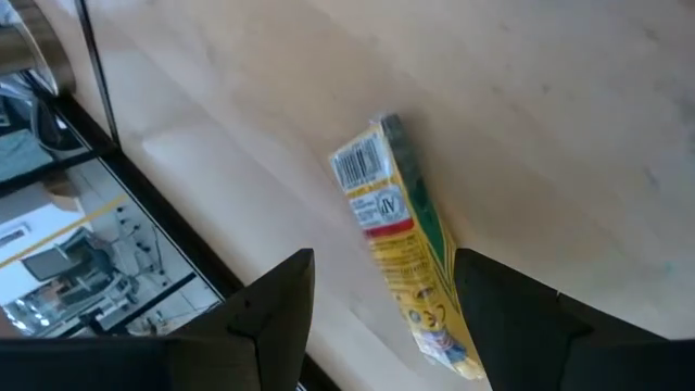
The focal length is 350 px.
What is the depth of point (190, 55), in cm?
18.5
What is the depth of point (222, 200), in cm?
25.0
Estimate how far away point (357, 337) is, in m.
0.217
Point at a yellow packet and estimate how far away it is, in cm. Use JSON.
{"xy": [375, 163], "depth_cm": 11.7}
